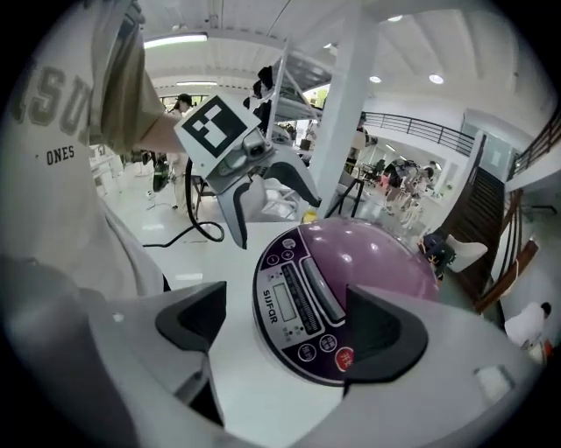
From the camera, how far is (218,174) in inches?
5.89

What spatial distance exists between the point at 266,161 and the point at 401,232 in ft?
9.38

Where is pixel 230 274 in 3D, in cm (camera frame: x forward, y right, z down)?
(34.0, -15.4, 15.3)

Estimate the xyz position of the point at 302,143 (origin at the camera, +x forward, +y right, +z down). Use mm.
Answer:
(1355, 206, -863)

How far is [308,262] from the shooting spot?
15.4 centimetres

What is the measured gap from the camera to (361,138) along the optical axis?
1.78m

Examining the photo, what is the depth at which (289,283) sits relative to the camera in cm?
13.6

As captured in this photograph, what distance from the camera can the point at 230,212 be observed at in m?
0.17

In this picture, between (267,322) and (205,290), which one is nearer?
(205,290)

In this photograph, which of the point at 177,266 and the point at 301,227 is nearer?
the point at 301,227

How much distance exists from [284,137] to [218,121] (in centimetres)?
168.9

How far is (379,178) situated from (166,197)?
20.859 ft

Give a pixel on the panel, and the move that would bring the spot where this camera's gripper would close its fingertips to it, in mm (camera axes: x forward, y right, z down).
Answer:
(301, 305), offset (10, 24, 32)

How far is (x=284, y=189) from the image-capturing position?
1448 mm

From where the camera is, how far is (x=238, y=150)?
0.14m

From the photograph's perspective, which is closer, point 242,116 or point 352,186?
point 242,116

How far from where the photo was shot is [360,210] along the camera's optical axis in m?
2.41

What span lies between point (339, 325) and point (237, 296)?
27.7 cm
